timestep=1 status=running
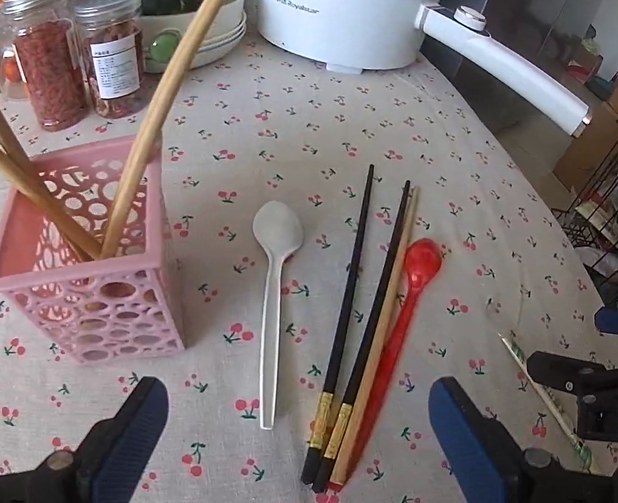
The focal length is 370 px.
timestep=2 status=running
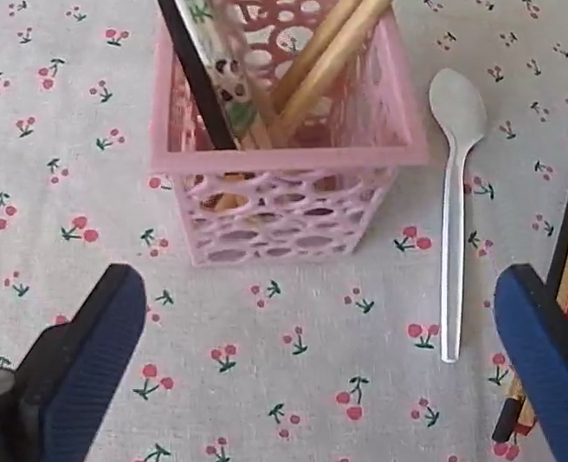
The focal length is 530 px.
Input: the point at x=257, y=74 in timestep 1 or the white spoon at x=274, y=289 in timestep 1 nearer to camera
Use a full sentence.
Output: Of the point at x=257, y=74 in timestep 1 and the white spoon at x=274, y=289 in timestep 1, nearest the camera position is the white spoon at x=274, y=289 in timestep 1.
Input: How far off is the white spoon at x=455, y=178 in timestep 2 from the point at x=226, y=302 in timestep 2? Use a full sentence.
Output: From the point at x=226, y=302 in timestep 2 to the white spoon at x=455, y=178 in timestep 2 it is 12.4 centimetres.
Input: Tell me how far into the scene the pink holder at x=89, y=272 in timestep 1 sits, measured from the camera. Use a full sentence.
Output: Relative to the camera, the pink holder at x=89, y=272 in timestep 1 sits at a depth of 11.3 centimetres.
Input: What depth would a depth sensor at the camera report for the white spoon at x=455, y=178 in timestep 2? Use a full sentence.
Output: Looking through the camera, the white spoon at x=455, y=178 in timestep 2 is about 25.1 centimetres away.
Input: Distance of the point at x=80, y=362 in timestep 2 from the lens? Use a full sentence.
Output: In camera coordinates, the point at x=80, y=362 in timestep 2 has a depth of 8.6 centimetres.
